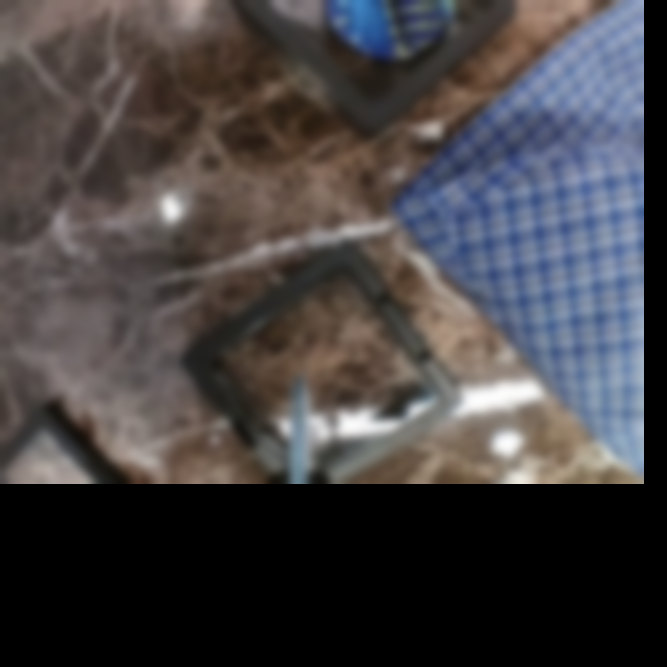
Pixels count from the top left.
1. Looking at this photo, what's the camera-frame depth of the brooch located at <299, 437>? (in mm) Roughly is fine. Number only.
88
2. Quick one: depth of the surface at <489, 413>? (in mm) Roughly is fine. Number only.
150
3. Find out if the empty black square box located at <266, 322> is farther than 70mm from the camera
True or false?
True
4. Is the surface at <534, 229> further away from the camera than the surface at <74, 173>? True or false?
False
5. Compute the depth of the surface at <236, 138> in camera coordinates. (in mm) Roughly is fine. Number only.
149
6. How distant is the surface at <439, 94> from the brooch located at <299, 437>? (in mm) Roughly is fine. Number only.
118
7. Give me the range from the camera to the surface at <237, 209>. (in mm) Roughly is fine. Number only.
149
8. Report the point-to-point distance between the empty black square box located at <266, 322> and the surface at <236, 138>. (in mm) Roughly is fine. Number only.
62
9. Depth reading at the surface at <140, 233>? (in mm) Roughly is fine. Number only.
150
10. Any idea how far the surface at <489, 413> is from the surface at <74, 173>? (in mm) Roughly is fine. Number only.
176
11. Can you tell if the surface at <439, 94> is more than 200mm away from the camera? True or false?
False
